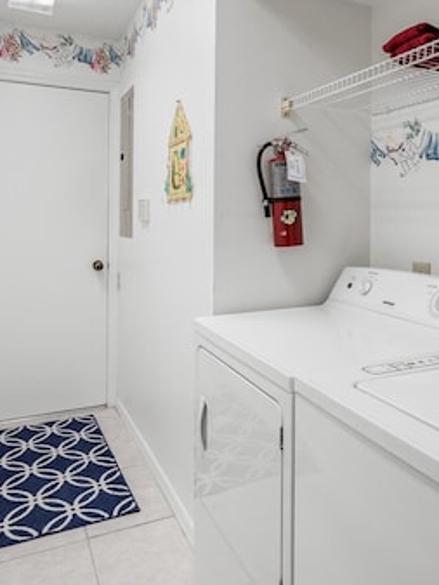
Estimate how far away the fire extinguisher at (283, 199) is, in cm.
183.8
